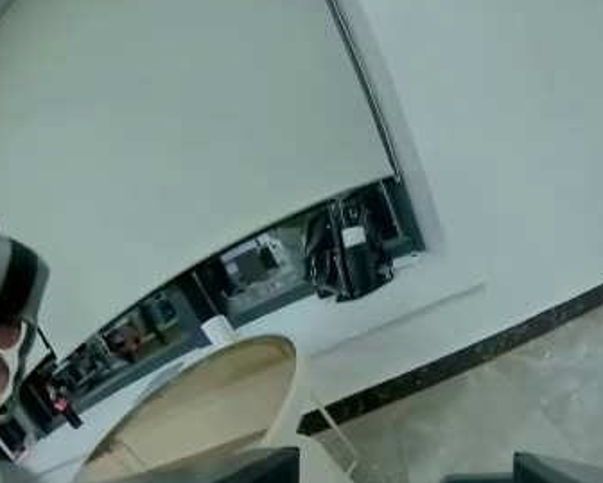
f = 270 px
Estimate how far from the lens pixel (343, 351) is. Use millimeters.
744 millimeters
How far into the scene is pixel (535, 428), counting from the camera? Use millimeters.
365 millimeters
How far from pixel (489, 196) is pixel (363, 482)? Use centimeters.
85.3 centimeters
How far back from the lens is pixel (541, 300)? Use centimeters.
62.8 centimeters
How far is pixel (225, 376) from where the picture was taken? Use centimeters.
66.7 centimeters
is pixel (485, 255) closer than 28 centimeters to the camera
no
